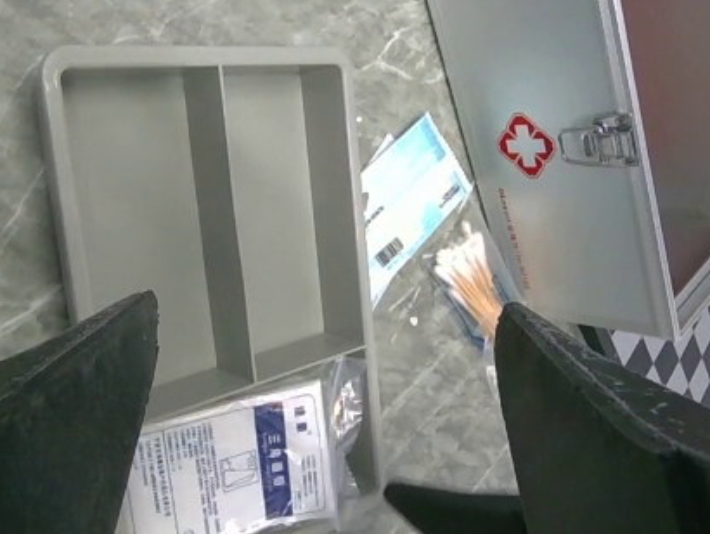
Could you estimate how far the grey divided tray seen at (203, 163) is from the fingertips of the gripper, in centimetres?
17.8 cm
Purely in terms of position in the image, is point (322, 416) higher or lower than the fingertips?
lower
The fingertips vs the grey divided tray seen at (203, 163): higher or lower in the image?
lower
